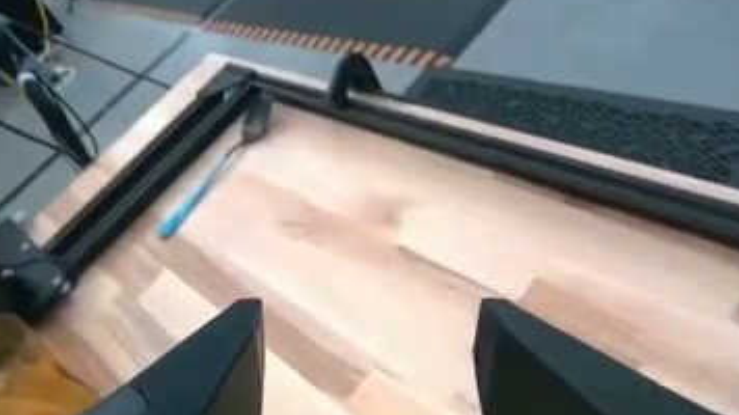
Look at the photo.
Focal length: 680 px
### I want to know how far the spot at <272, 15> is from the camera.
Close to 127.8 inches.

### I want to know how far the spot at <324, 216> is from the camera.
Close to 24.4 inches.

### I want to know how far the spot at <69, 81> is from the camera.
Close to 151.0 inches.

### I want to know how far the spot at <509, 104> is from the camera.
Close to 41.5 inches.

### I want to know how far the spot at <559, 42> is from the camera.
Close to 86.3 inches.

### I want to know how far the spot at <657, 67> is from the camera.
Close to 76.2 inches.

